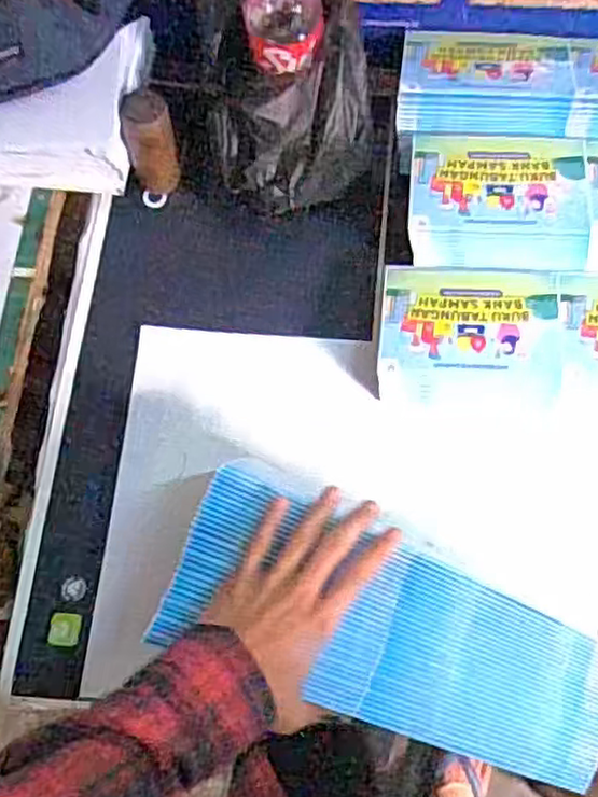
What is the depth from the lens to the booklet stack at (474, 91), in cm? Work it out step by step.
Edge pixels: (398, 82), (573, 86)
Real size across the view ≈ 15.8 cm
Apparent size = sqrt((573 - 398)^2 + (86 - 82)^2) = 175 px
Focal length ≈ 750 px
Depth = focal length * real size / apparent size = 750 * 15.8 / 175 = 67.7 cm
